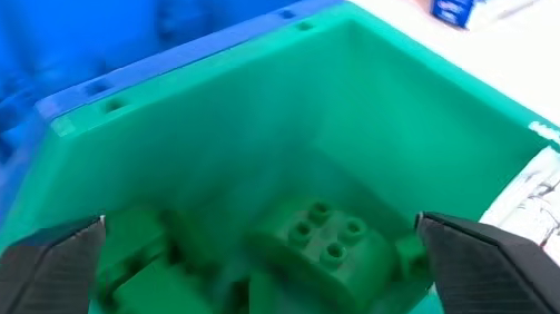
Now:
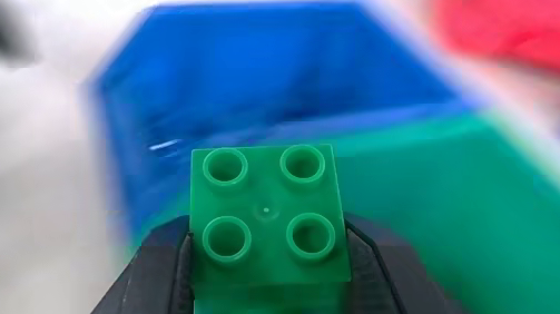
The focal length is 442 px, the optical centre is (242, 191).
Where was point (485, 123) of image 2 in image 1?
[345, 15]
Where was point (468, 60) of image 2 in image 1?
out of view
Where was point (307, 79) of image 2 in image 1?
[162, 17]
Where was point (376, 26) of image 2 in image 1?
out of view
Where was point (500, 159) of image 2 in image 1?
[368, 48]
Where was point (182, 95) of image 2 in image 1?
[21, 65]
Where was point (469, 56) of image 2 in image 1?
out of view
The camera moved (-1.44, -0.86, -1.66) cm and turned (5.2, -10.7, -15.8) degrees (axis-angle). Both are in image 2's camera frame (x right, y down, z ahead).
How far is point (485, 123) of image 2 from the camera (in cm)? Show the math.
Same point in image 1: (345, 15)
Lens distortion: small
With the camera's turn undone = (345, 15) rotated by (-5.2, 10.7, 15.8) degrees = (473, 96)
Disparity in y = 96 − 123 = -27 px
Pixels from centre = 96 − 191 = -95 px
Depth = (focal length × move down − pixels from centre × move ahead) ÷ disparity = (442 × (-0.86) − (-95) × (-1.66)) ÷ (-27) = (-380.12 − 157.7) ÷ (-27) = -537.82 ÷ (-27) = 19.9 cm
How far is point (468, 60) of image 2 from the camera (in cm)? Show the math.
Same point in image 1: out of view, so can't triangulate
Depth ≈ 40.2 cm
